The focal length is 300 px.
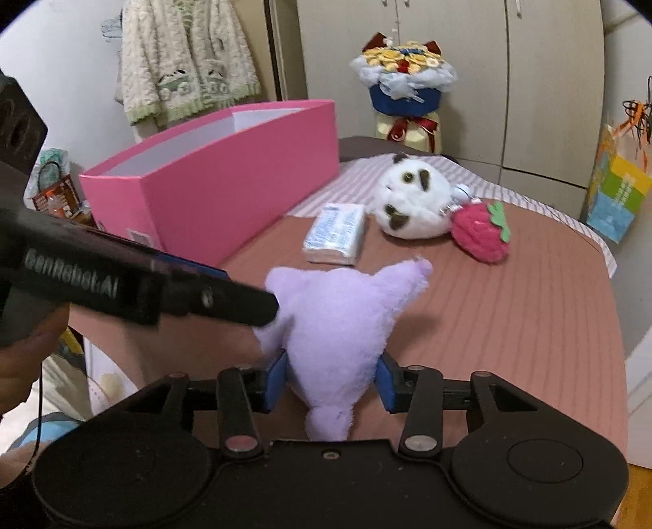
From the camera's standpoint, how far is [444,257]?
0.252 m

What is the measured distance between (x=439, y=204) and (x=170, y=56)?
1.086m

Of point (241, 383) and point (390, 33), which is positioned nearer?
point (241, 383)

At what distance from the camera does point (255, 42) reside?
919 millimetres

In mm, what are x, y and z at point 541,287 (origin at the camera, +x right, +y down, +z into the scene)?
(182, 0, 216)

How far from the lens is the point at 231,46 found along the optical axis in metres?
0.856

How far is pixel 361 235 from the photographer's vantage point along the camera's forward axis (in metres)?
0.276

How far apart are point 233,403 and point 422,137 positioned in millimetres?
826

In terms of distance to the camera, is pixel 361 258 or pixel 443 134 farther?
pixel 443 134

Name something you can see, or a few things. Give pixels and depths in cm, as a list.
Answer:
- strawberry plush (480, 234): 22.8 cm
- purple plush (338, 321): 12.2 cm
- panda plush (412, 204): 23.5 cm
- tissue pack (336, 234): 25.0 cm
- pink box (228, 178): 24.4 cm

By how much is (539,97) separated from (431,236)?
2.806 ft

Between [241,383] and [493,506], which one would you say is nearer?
[493,506]

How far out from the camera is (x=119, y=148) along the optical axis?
3.887ft

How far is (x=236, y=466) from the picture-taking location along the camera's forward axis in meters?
0.050

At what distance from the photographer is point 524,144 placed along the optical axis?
751 mm

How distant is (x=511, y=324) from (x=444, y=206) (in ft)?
0.370

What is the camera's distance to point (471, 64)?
0.663 m

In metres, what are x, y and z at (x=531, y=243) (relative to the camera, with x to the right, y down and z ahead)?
(0.211, -0.047, 0.263)
